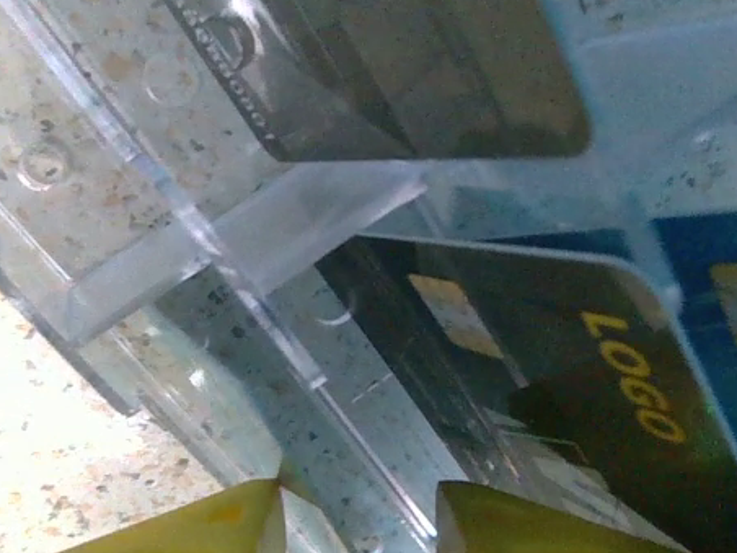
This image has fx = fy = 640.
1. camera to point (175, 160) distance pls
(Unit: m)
0.103 meters
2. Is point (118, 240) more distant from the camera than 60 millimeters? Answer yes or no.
yes
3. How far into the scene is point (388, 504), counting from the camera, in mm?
136 millimeters
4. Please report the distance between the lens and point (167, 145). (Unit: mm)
102 millimeters
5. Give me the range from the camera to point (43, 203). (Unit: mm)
99 millimeters
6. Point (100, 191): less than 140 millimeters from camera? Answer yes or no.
yes
